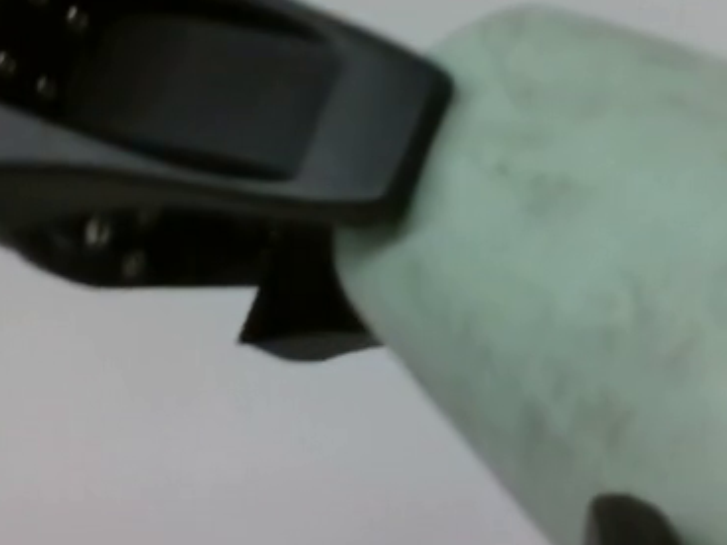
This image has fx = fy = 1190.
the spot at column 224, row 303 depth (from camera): 62.3 cm
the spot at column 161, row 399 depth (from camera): 64.1 cm
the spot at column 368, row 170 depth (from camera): 16.0 cm
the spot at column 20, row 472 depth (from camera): 66.7 cm
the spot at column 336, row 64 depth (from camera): 16.4 cm
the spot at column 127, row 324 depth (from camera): 63.8 cm
